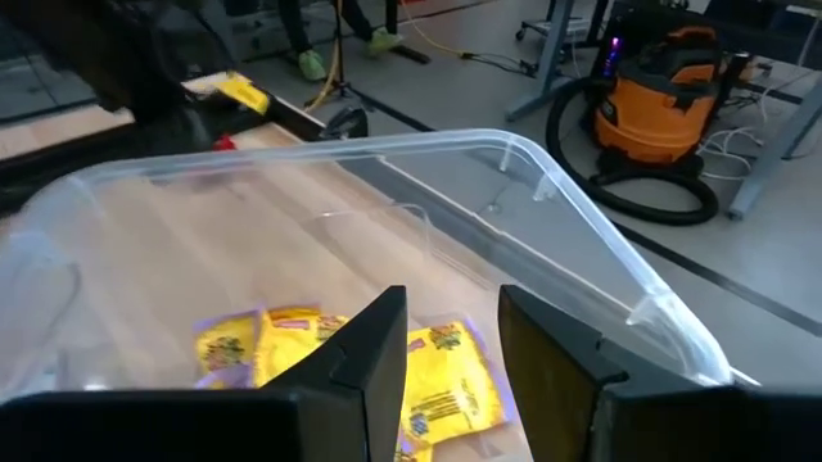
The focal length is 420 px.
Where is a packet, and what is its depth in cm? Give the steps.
Pixel: (452, 399)
Opposite edges: (425, 328), (458, 435)
Size in the image = sqrt((458 - 425)^2 + (435 - 328)^2) = 112 px
True size ≈ 7.6 cm
Depth = focal length * true size / size in the image = 420 * 7.6 / 112 = 28.5 cm
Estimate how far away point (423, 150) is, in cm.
23.9
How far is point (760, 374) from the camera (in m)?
1.268
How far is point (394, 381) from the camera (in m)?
0.083
